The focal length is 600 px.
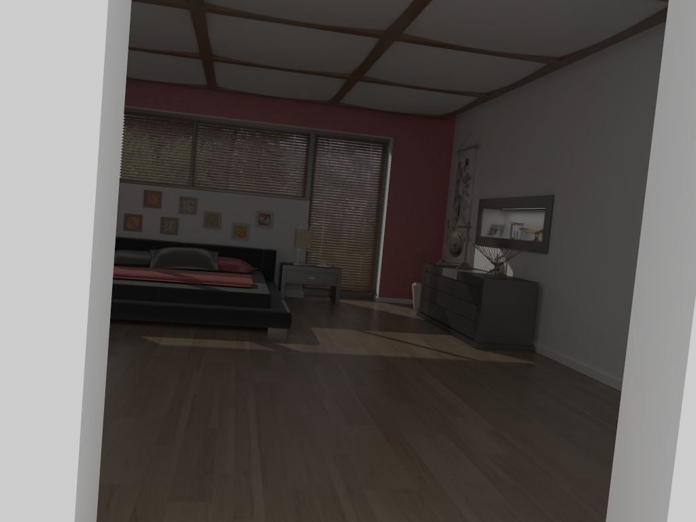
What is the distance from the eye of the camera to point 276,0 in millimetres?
3810

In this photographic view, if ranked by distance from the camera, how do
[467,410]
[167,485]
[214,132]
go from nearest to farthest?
[167,485] < [467,410] < [214,132]

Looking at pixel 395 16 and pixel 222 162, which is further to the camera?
pixel 222 162

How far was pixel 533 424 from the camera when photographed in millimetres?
3179

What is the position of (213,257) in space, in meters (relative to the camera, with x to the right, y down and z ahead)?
(-1.48, -0.03, 6.59)

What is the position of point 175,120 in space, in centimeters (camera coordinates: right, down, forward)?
(-209, -170, 731)

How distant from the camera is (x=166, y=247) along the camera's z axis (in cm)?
655

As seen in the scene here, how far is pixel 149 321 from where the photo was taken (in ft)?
16.5

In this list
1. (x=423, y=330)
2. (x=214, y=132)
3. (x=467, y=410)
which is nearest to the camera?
(x=467, y=410)

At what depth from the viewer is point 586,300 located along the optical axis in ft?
15.1

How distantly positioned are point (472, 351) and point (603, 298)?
1.14m

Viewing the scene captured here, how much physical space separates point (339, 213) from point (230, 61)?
2.69m

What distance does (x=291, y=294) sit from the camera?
744cm

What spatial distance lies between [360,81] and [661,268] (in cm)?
502

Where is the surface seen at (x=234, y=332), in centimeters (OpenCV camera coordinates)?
(-93, 58, 493)

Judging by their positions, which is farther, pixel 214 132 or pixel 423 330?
pixel 214 132

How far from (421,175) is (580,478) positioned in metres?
5.61

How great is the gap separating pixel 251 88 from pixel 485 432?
4847 mm

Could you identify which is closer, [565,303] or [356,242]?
[565,303]

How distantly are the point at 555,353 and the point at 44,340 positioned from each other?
4521 millimetres

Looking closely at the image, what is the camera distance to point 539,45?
4.28 m

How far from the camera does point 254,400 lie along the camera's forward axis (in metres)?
3.15

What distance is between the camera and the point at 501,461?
2.61 metres
